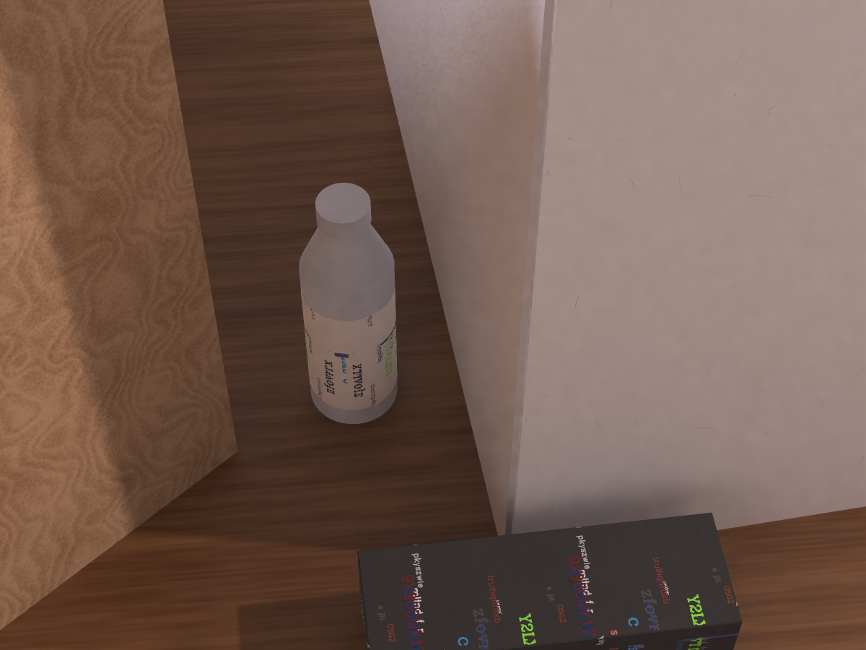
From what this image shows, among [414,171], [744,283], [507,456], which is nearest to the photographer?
[744,283]

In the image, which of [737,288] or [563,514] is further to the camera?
[563,514]

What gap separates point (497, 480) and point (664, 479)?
0.308 ft

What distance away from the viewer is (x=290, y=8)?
1.221 m

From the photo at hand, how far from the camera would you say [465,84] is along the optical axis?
2.670 feet

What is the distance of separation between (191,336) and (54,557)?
15.0 centimetres

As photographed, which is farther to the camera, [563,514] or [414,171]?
[414,171]

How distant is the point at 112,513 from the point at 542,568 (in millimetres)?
250

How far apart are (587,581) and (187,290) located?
10.18 inches

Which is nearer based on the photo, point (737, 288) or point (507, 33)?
point (507, 33)

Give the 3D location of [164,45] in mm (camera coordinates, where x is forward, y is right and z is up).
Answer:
(710, -120, 124)

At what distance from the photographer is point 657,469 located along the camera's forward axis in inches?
34.18

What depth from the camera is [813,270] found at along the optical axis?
2.472 ft

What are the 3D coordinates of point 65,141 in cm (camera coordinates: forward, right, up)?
(70.0, -16.2, 8.1)

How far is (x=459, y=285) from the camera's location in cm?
94.5

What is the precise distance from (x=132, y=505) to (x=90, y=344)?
151 mm

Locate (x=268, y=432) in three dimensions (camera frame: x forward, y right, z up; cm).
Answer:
(97.6, -10.1, -6.6)

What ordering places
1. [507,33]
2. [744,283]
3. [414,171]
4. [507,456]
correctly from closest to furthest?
[507,33], [744,283], [507,456], [414,171]

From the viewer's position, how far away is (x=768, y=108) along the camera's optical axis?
2.167ft

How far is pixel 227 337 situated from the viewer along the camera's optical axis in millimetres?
1022

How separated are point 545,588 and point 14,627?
0.302 metres

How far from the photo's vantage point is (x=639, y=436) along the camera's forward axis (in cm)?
83.9

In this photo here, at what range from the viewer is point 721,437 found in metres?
0.855
